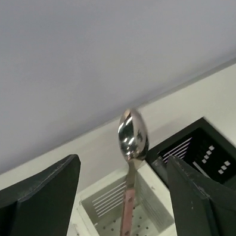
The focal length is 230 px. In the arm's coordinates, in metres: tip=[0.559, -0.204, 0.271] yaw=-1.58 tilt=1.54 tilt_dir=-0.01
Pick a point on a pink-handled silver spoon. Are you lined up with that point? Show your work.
Pink-handled silver spoon: at (127, 216)
Going straight down, the gripper lands at: (123, 231)
Error right in the picture ≈ 0.004 m
Error up in the picture ≈ 0.015 m
Picture right, in the arm's axes = (cos(yaw), sin(yaw)) = (cos(-1.58), sin(-1.58)) = (-0.009, -1.000)
Picture up, in the arm's axes = (-sin(yaw), cos(yaw)) = (1.000, -0.009)
Move = error right × picture right + error up × picture up = 0.004 × (-0.009, -1.000) + 0.015 × (1.000, -0.009) = (0.015, -0.004) m
Target = tip + move = (0.559, -0.204) + (0.015, -0.004) = (0.574, -0.208) m
Length of the move = √(0.015² + (-0.004)²) = 0.016 m
Lined up (within 0.02 m)? 0.016 < 0.02, so yes
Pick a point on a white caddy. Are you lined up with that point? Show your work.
White caddy: at (99, 203)
Going straight down, the gripper lands at: (123, 231)
Error right in the picture ≈ -0.029 m
Error up in the picture ≈ 0.028 m
Picture right, in the arm's axes = (cos(yaw), sin(yaw)) = (cos(-1.58), sin(-1.58)) = (-0.009, -1.000)
Picture up, in the arm's axes = (-sin(yaw), cos(yaw)) = (1.000, -0.009)
Move = error right × picture right + error up × picture up = -0.029 × (-0.009, -1.000) + 0.028 × (1.000, -0.009) = (0.028, 0.029) m
Target = tip + move = (0.559, -0.204) + (0.028, 0.029) = (0.587, -0.175) m
Length of the move = √(0.028² + 0.029²) = 0.040 m
Lined up (within 0.02 m)? 0.040 ≥ 0.02, so no
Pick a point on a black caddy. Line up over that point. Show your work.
Black caddy: at (205, 155)
Going straight down, the gripper lands at: (123, 231)
Error right in the picture ≈ 0.116 m
Error up in the picture ≈ 0.103 m
Picture right, in the arm's axes = (cos(yaw), sin(yaw)) = (cos(-1.58), sin(-1.58)) = (-0.009, -1.000)
Picture up, in the arm's axes = (-sin(yaw), cos(yaw)) = (1.000, -0.009)
Move = error right × picture right + error up × picture up = 0.116 × (-0.009, -1.000) + 0.103 × (1.000, -0.009) = (0.102, -0.117) m
Target = tip + move = (0.559, -0.204) + (0.102, -0.117) = (0.661, -0.321) m
Length of the move = √(0.102² + (-0.117)²) = 0.155 m
Already lined up (within 0.02 m)? 0.155 ≥ 0.02, so no
